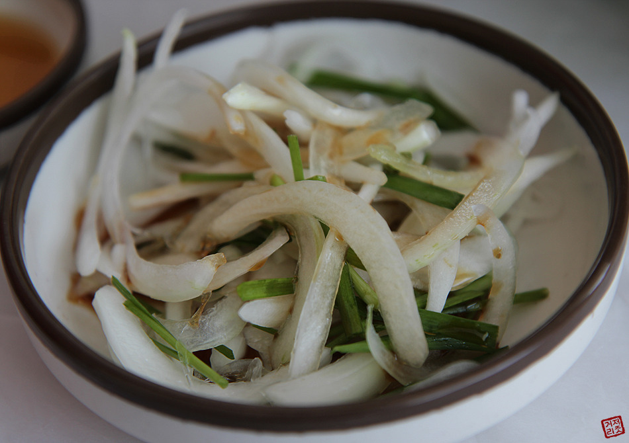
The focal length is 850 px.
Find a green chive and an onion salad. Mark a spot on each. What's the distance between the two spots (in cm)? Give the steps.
Green chive: at (430, 339), depth ≈ 16.3 cm
Onion salad: at (299, 231), depth ≈ 17.1 cm
Offset in the image plane ≈ 3.3 cm
Depth offset = 17.1 - 16.3 = 0.8 cm
Total distance = √(offset in the image plane² + depth offset²) = √(3.3² + 0.8²) = 3.4 cm
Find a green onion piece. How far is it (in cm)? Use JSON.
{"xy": [392, 92], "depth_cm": 21.9}
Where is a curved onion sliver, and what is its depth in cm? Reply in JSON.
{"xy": [358, 238], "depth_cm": 16.1}
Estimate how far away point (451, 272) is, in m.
0.167
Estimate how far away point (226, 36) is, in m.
0.220
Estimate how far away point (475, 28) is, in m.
0.211
